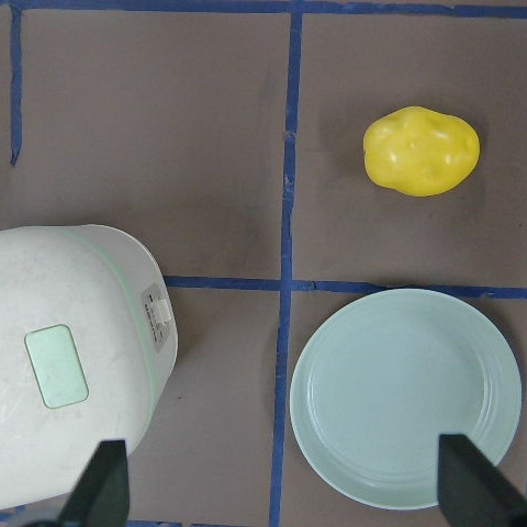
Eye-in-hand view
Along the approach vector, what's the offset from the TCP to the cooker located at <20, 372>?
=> 12.3 cm
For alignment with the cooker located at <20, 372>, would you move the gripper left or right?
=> Left
